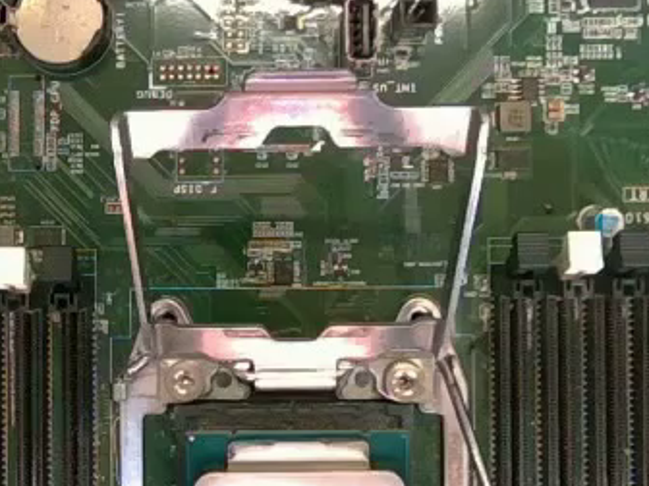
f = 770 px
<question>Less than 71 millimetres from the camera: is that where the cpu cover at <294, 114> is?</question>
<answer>nope</answer>
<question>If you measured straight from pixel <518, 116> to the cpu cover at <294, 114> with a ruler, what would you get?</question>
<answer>49 millimetres</answer>
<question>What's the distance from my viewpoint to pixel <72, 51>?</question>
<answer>160 millimetres</answer>
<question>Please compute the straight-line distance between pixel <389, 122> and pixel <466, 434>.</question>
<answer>70 millimetres</answer>
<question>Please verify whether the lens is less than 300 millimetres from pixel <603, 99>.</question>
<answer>yep</answer>
